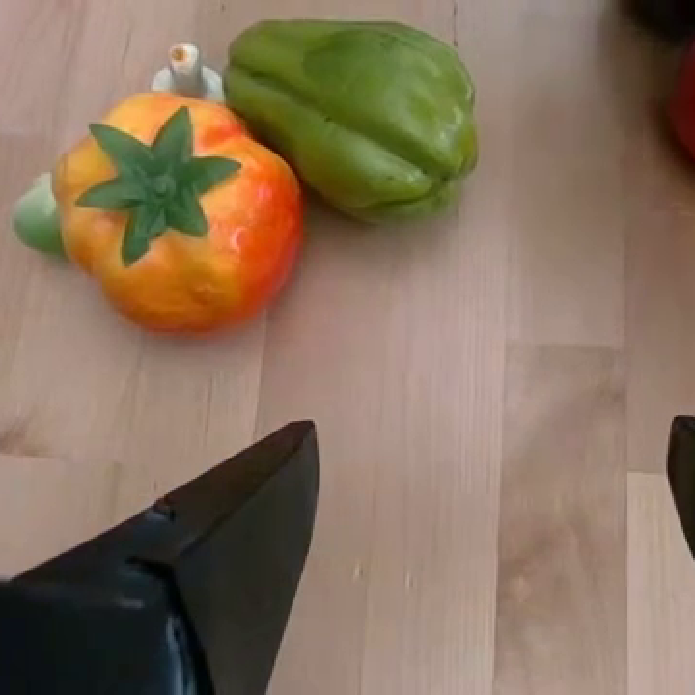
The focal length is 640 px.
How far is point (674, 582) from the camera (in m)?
0.231
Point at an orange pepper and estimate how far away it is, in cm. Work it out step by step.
Pixel: (192, 280)
Opposite edges: (105, 290), (253, 141)
Span in pixels = √((253 - 105)² + (290 - 141)²) = 210 px
Real span ≈ 6.6 cm
Distance from the camera = focal length · real span / span in pixels = 640 · 6.6 / 210 = 20.1 cm
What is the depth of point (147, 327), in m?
0.212
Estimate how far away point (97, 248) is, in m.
0.192
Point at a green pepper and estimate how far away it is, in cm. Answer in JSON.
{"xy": [346, 89], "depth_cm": 20.9}
